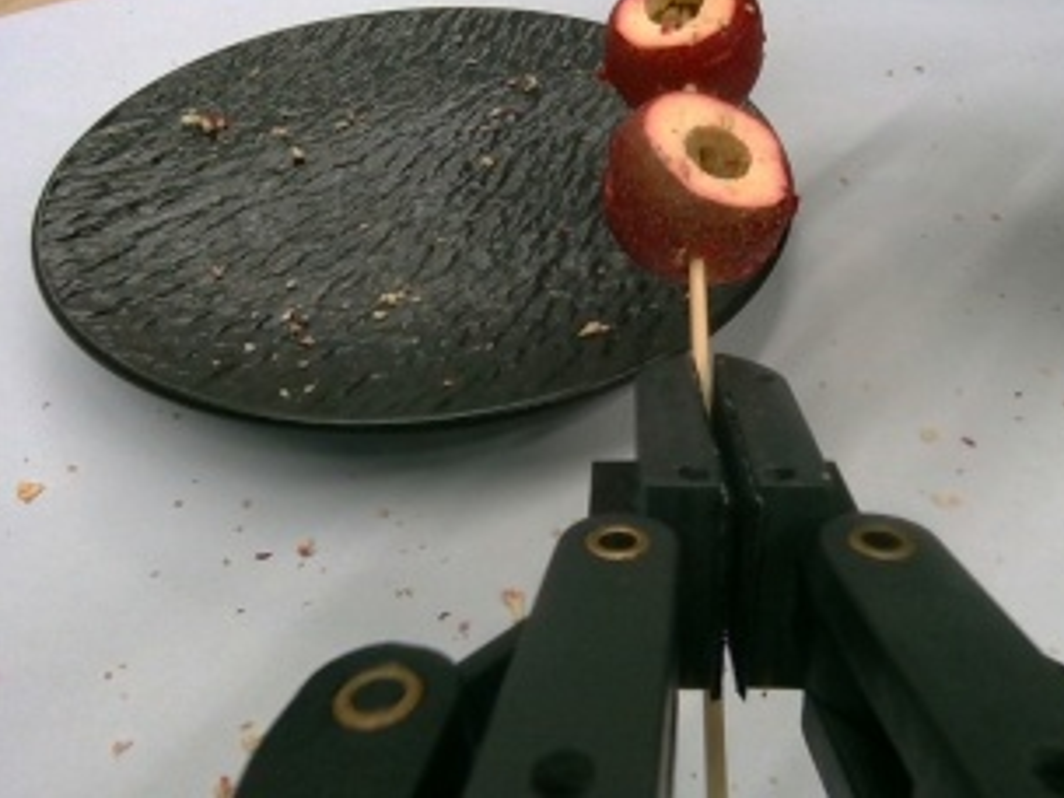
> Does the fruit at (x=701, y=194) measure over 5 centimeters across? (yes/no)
No
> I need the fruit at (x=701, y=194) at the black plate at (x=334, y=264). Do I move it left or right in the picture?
Left
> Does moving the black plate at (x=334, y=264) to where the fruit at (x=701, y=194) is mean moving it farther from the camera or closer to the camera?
Closer
